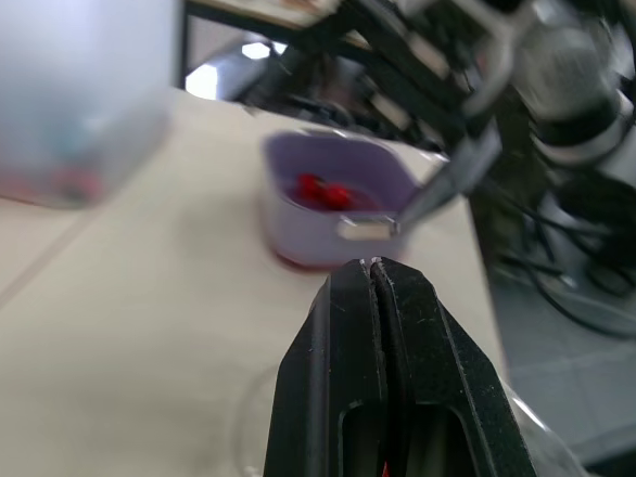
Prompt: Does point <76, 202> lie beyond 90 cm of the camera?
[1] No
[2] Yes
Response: [1] No

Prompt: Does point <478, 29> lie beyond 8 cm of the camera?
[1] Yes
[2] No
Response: [1] Yes

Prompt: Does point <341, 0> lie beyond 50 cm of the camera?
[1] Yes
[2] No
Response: [2] No

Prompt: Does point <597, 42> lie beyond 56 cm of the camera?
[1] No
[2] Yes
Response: [1] No

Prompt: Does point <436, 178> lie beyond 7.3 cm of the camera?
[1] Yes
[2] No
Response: [1] Yes

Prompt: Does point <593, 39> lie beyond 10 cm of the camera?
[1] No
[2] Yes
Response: [2] Yes

